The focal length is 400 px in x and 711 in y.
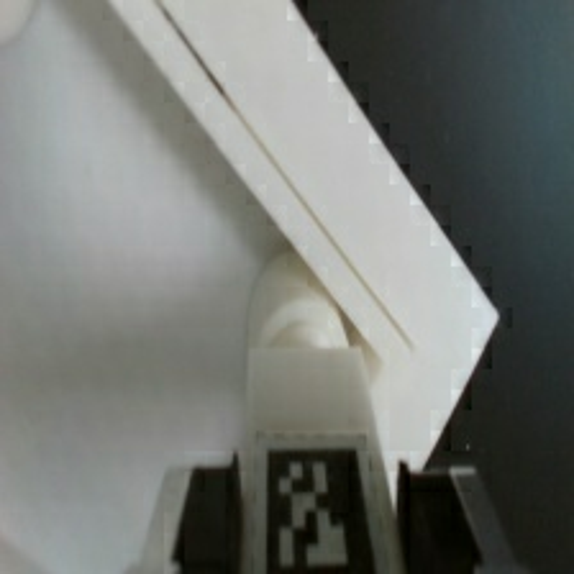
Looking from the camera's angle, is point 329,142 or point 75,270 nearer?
point 329,142

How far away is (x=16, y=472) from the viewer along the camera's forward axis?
14.9 cm

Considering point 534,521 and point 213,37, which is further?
point 534,521

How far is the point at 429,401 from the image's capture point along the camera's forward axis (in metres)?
0.131

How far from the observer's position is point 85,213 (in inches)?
5.25

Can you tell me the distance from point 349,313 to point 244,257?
0.133 feet

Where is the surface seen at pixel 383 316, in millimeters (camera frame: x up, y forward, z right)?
(-6, 123, 28)

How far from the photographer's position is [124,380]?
0.147 metres

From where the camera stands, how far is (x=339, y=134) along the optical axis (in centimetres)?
11.0

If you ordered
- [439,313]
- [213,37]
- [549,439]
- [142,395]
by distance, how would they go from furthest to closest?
1. [549,439]
2. [142,395]
3. [439,313]
4. [213,37]

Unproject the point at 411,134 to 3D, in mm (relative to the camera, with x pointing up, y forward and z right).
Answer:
(29, 143, 42)

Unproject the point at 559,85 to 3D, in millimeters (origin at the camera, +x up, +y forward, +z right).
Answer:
(40, 146, 97)

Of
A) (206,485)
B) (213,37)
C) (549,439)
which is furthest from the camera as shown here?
(549,439)

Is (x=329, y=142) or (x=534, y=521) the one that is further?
(x=534, y=521)

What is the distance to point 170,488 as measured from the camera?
7.9 centimetres

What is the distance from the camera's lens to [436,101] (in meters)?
0.141

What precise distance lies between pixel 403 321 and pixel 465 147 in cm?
4.9

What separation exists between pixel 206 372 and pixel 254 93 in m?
0.067

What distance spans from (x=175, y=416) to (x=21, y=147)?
71 millimetres

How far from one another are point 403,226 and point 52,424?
0.421ft

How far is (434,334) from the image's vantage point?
126 mm

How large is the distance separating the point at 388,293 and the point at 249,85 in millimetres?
53

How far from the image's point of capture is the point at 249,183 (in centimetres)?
11.0
